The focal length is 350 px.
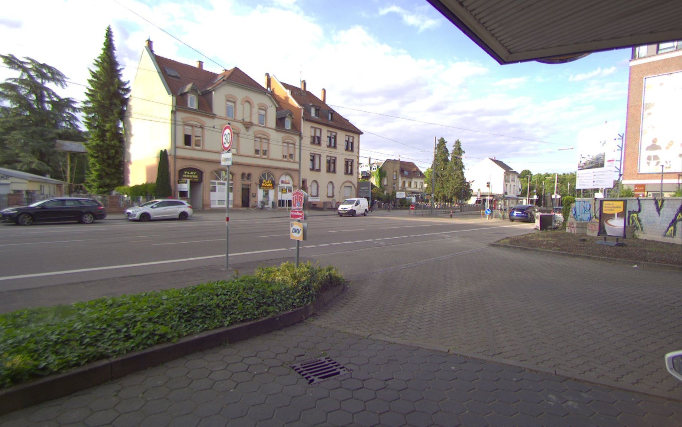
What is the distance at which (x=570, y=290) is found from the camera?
20.9ft

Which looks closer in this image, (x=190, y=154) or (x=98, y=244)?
(x=98, y=244)

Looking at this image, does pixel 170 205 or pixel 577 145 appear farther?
pixel 170 205

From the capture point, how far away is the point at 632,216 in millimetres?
16315

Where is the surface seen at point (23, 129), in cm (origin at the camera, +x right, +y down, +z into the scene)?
(-5372, -1394, 5864)

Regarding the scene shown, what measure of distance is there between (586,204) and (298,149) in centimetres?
3219

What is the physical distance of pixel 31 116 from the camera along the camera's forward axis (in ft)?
212

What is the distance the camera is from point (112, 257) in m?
9.53

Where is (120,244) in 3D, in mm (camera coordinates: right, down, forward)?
(-7363, 899, 11530)

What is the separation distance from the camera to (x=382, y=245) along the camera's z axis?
13.6 meters

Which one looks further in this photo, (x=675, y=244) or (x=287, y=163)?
(x=287, y=163)

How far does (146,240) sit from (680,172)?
40359 mm

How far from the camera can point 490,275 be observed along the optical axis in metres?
7.91

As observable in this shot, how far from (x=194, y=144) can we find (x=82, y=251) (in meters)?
26.5

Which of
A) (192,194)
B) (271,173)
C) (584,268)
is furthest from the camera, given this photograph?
(271,173)

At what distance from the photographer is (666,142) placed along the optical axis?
1213 inches

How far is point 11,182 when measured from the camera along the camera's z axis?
32.9m

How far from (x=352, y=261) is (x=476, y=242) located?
6.84m

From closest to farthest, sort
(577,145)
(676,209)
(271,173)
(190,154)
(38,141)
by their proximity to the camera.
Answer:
(676,209), (577,145), (190,154), (271,173), (38,141)

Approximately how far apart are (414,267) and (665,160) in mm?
35012

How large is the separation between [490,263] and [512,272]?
47.7 inches

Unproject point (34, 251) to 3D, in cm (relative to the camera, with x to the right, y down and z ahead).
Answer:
(-862, 96, 977)

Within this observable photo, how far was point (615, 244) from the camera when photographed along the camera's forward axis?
1100 centimetres
